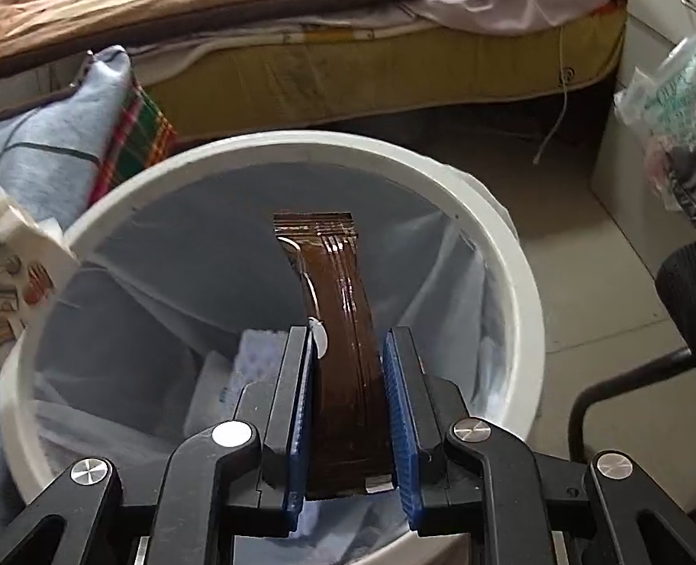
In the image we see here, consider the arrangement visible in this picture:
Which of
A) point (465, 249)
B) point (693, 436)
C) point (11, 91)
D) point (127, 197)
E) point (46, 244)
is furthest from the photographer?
point (693, 436)

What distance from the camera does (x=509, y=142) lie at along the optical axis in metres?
1.000

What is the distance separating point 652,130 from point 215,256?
634 millimetres

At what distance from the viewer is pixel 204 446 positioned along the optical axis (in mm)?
77

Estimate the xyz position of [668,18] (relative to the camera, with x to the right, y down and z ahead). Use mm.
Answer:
(489, -377, 499)

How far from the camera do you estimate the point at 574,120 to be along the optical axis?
849mm

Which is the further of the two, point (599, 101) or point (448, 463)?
point (599, 101)

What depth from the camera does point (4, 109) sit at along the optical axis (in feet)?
1.100

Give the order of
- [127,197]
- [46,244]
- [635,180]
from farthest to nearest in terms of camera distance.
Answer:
[635,180] > [127,197] > [46,244]

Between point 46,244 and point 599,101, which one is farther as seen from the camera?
point 599,101

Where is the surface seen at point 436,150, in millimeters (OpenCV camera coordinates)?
(198, -292, 1010)

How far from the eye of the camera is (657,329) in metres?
0.693

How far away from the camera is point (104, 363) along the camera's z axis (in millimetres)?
236

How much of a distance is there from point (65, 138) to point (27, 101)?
116 millimetres

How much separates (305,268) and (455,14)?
664 mm

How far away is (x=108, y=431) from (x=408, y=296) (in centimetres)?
17.9

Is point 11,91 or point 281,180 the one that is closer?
point 281,180

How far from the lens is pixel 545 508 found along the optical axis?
6.1 cm

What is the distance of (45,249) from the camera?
12.5cm

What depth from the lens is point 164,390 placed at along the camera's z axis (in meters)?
0.278

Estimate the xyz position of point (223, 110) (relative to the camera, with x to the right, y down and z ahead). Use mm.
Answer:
(-203, -278, 712)

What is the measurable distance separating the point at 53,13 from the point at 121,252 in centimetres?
93.5

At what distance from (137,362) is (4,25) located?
3.597 feet
